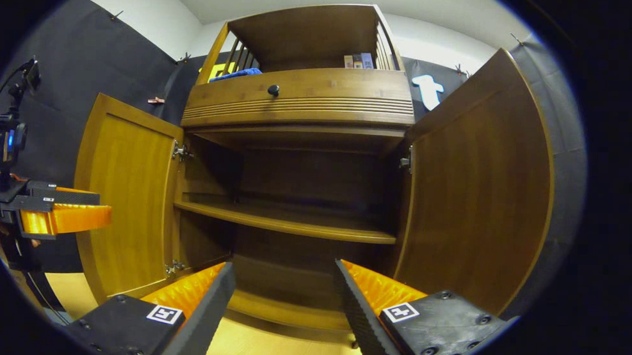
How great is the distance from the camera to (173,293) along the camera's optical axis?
3.02 inches

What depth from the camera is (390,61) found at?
0.50m

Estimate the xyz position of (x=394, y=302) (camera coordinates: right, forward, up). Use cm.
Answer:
(4.5, 8.3, -7.4)

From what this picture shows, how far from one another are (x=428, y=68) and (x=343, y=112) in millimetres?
1033

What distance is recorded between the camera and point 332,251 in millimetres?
693

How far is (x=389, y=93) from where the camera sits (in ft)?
1.20

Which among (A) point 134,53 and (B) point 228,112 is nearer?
(B) point 228,112

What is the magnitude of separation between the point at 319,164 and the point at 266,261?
0.46 meters

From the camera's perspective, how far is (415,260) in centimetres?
26.4

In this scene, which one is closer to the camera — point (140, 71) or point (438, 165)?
point (438, 165)

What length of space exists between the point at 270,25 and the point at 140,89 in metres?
0.80

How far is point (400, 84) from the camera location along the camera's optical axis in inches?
14.32

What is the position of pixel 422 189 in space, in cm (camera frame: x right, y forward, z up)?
(16.6, 28.8, -2.2)

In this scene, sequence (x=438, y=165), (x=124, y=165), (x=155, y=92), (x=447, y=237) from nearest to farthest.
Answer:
1. (x=447, y=237)
2. (x=438, y=165)
3. (x=124, y=165)
4. (x=155, y=92)

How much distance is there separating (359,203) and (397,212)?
331 millimetres

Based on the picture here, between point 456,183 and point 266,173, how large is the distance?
2.194ft

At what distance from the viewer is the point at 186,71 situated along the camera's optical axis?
0.94 m

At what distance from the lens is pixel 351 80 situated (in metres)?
0.39

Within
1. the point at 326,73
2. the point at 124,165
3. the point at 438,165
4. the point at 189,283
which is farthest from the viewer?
the point at 326,73

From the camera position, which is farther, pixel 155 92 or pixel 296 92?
pixel 155 92

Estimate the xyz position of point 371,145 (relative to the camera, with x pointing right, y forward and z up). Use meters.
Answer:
(0.134, 0.476, 0.085)

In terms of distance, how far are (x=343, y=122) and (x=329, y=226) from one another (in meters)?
0.25

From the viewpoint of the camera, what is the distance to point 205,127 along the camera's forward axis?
0.44 meters
